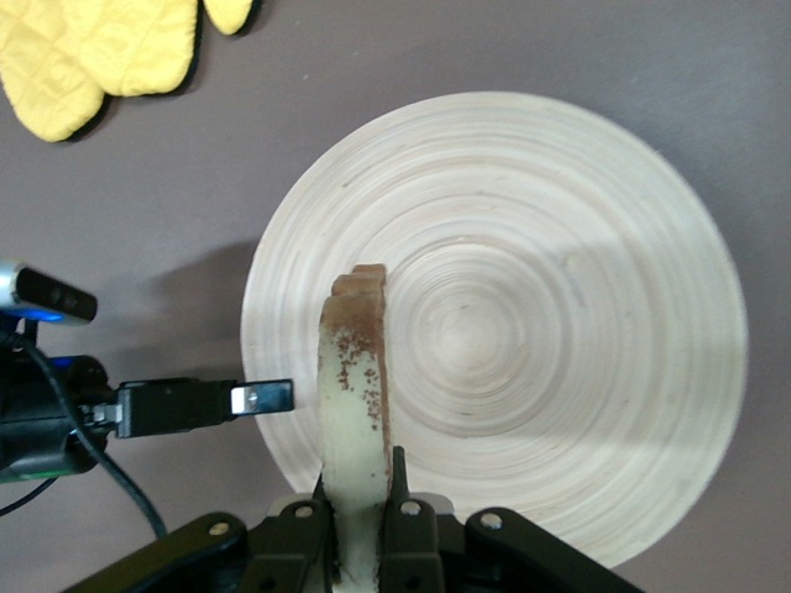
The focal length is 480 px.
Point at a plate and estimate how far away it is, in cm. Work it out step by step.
Location: (558, 310)
Edge pixels: (255, 253), (747, 374)
Size in the image = √((747 − 255)² + (374 − 253)²) = 507 px
Real size ≈ 29.7 cm
Depth = focal length × real size ÷ size in the image = 480 × 29.7 ÷ 507 = 28.1 cm
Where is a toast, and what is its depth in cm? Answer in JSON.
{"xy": [351, 370], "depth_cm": 11.3}
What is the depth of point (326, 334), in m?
0.12
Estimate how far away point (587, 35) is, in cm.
28.8
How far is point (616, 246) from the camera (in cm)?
27.5
